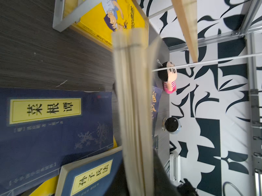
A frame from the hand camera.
Only counting the approach direction, the flat navy book located at (47, 126) is forward of the fingertip plane by 7 centimetres.
With the gripper as reference, the flat navy book located at (47, 126) sits to the left.
